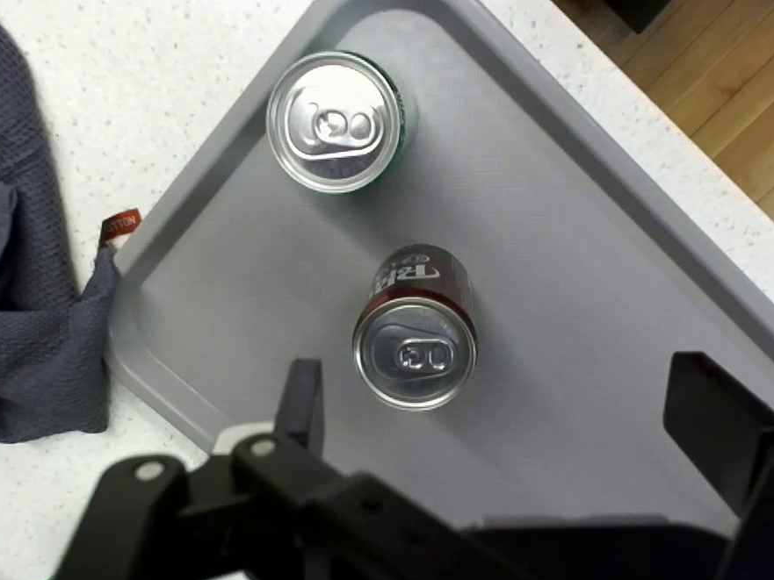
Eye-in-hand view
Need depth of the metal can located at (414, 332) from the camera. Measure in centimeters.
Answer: 27.8 centimeters
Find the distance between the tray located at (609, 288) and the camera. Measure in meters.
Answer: 0.370 meters
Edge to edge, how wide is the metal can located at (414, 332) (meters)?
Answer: 0.052 meters
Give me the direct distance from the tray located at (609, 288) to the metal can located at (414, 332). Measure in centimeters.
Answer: 15.1 centimeters
